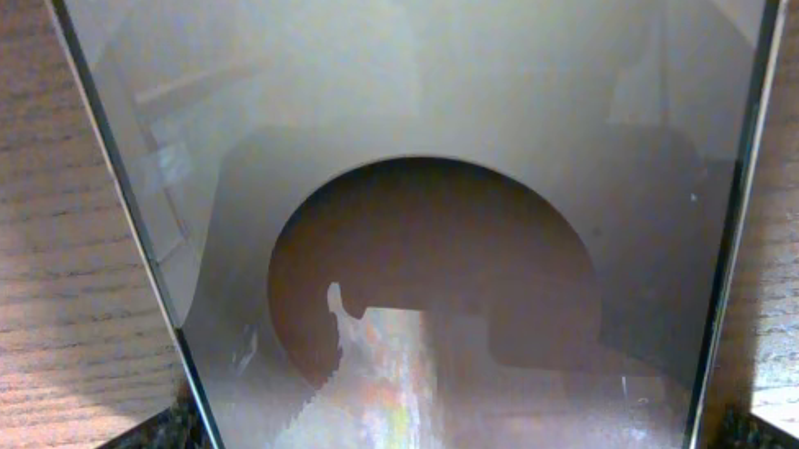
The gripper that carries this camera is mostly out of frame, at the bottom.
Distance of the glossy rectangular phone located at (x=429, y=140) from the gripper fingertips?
about 2.2 inches
